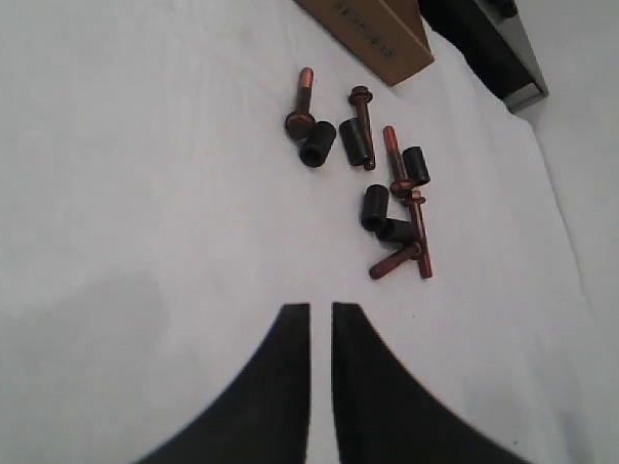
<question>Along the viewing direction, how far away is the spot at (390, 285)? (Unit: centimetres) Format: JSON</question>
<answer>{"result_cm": 35.5}</answer>
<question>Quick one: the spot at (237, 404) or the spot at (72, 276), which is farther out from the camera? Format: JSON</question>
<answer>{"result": "spot at (72, 276)"}</answer>
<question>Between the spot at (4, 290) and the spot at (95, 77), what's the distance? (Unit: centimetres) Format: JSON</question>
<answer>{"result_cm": 10.3}</answer>
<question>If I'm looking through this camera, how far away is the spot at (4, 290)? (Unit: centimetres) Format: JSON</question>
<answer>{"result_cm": 16.4}</answer>
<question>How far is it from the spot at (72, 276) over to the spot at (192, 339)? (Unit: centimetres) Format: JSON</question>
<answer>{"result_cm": 5.5}</answer>
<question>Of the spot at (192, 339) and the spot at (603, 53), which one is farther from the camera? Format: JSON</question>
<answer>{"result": "spot at (603, 53)"}</answer>
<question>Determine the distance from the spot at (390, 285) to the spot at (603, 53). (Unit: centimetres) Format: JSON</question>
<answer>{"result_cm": 76.3}</answer>
